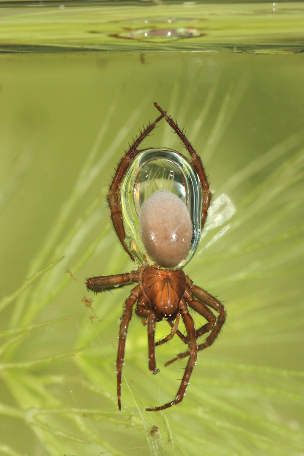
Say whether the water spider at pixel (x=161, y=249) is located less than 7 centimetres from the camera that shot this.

yes

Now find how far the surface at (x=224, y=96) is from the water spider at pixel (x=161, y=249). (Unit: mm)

I get 21 millimetres.

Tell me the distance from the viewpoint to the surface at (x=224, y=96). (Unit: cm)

Somewhere near 5.3 centimetres.

